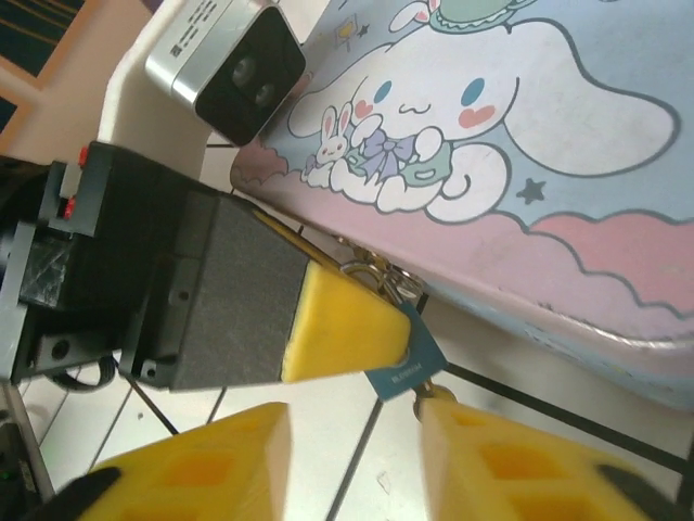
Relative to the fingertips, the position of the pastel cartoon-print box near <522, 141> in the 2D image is higher.
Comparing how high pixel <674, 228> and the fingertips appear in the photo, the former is higher.
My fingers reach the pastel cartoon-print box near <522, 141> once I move 38 millimetres right, 54 millimetres up and 32 millimetres forward.
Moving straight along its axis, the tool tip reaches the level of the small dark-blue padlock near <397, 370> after 39 millimetres.
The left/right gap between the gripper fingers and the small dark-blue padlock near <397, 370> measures 14 millimetres right.
